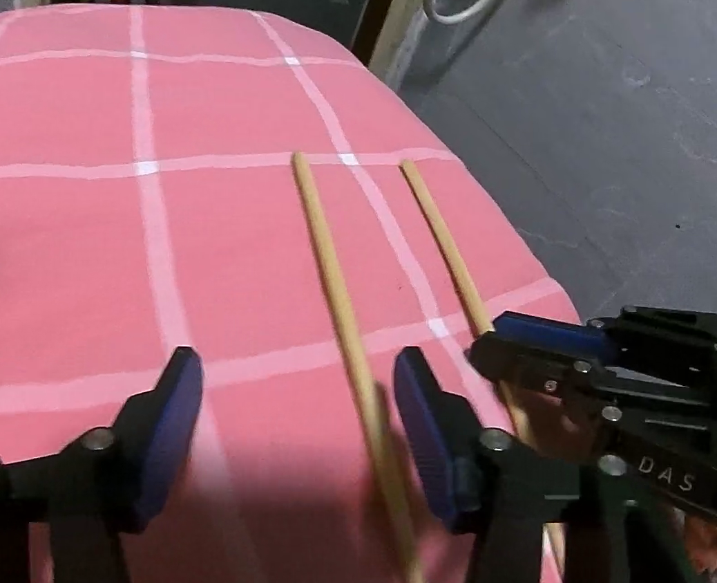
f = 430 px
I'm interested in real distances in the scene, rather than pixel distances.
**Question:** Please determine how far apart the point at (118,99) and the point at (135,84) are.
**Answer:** My estimate is 0.02 metres.

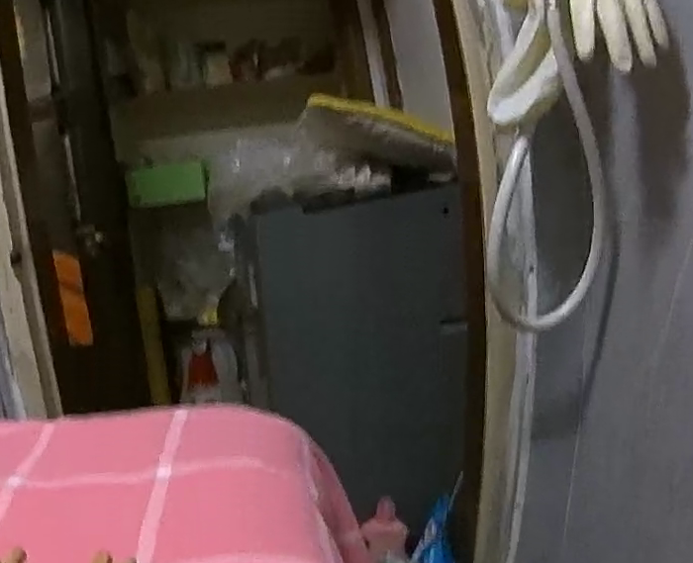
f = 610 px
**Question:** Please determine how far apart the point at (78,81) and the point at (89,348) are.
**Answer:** My estimate is 0.71 metres.

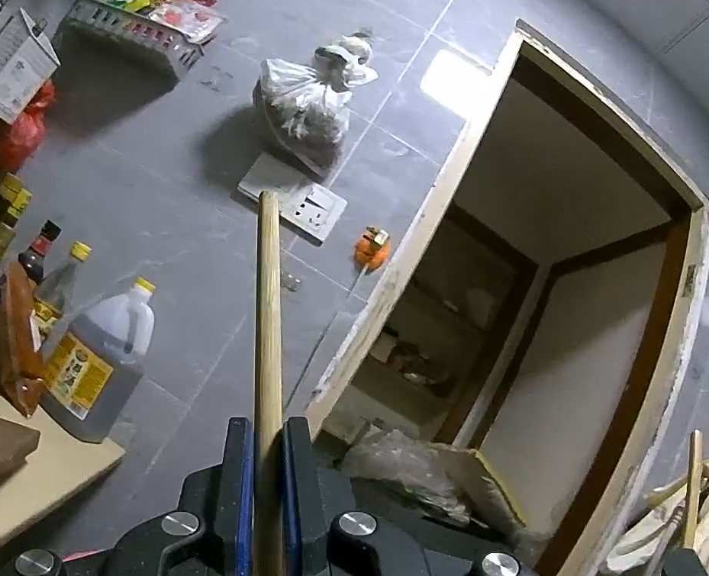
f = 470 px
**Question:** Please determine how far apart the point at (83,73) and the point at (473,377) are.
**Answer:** My estimate is 1.95 metres.

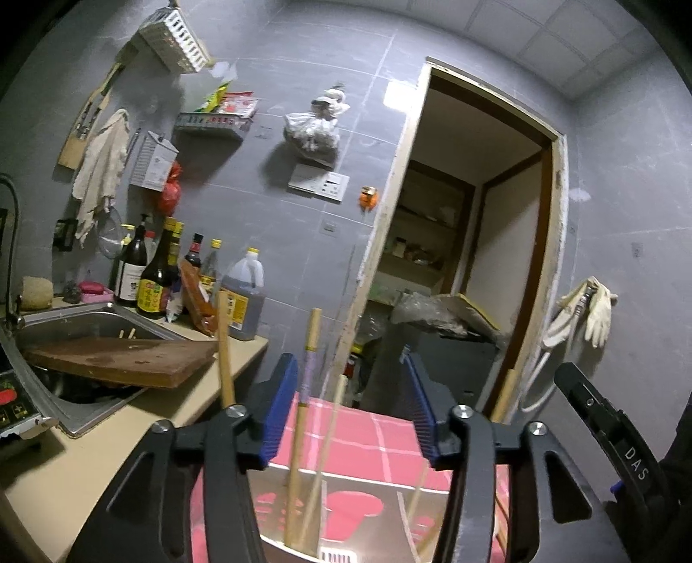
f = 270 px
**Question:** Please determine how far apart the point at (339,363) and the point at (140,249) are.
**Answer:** My estimate is 0.69 metres.

